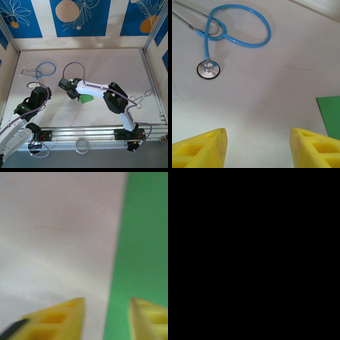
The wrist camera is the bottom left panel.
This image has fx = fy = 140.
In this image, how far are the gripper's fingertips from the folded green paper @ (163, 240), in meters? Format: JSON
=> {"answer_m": 0.086}
